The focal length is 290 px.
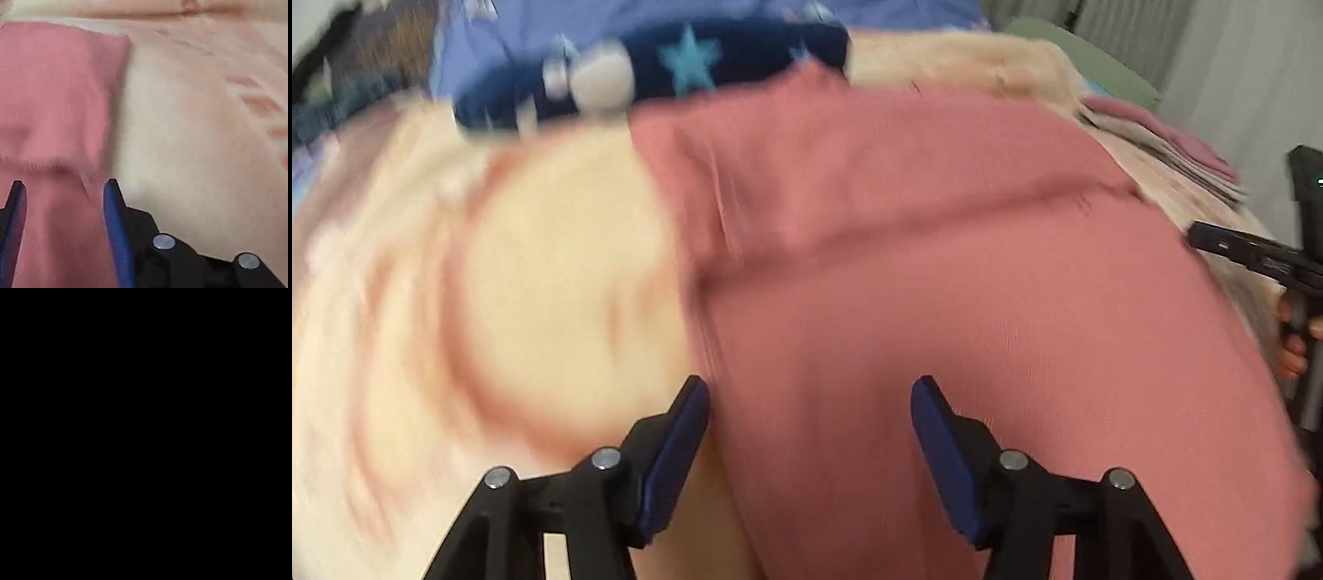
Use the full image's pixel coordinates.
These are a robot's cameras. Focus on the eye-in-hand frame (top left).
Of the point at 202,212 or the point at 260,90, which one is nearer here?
the point at 202,212

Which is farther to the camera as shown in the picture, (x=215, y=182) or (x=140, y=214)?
(x=215, y=182)

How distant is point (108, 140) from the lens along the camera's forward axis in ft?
0.505

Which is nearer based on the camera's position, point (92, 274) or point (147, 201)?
point (92, 274)

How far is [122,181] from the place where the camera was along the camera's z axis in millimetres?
145

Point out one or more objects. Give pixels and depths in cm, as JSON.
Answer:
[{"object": "peach blanket", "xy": [234, 55], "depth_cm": 26.3}]

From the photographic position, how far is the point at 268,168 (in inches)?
6.08

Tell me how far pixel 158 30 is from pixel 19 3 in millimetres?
220

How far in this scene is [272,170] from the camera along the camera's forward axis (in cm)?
15.3

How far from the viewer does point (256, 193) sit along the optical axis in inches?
5.66

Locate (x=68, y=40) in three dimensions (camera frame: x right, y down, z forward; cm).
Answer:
(-6.4, -9.2, 23.3)

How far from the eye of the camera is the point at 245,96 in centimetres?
19.6

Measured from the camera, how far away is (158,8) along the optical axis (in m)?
0.390

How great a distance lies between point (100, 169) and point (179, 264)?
0.263ft

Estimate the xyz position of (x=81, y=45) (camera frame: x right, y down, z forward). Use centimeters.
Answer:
(-5.0, -8.3, 22.6)

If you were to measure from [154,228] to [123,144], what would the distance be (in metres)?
0.078

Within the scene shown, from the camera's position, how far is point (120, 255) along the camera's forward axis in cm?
8.0
